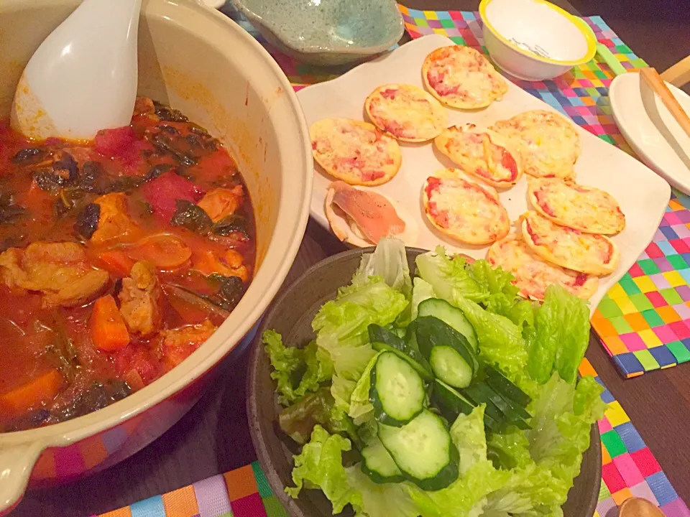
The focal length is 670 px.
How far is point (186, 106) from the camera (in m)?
0.520
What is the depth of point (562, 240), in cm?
62.7
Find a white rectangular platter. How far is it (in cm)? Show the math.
Pixel: (423, 158)
Endpoints: (300, 92), (662, 215)
Span in pixels = √((662 - 300)² + (215 - 92)²) = 382 px
Actual span ≈ 38.7 cm
Depth = focal length · actual span / span in pixels = 670 · 38.7 / 382 = 67.9 cm
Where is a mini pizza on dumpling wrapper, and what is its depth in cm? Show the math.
Pixel: (537, 271)
Endpoints: (489, 250), (593, 294)
Span in pixels = √((593 - 489)² + (294 - 250)²) = 113 px
Actual span ≈ 9.9 cm
Depth = focal length · actual span / span in pixels = 670 · 9.9 / 113 = 58.7 cm
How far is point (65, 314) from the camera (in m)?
0.410
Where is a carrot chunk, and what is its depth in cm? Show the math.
Pixel: (160, 251)
Endpoints: (126, 248), (191, 253)
Span in pixels = √((191 - 126)² + (253 - 248)²) = 65 px
Actual span ≈ 4.3 cm
Depth = focal length · actual span / span in pixels = 670 · 4.3 / 65 = 44.3 cm
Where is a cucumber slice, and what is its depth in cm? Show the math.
Pixel: (422, 451)
Endpoints: (381, 424), (453, 482)
Span in pixels = √((453 - 381)² + (482 - 424)²) = 92 px
Actual span ≈ 4.9 cm
Depth = focal length · actual span / span in pixels = 670 · 4.9 / 92 = 35.7 cm
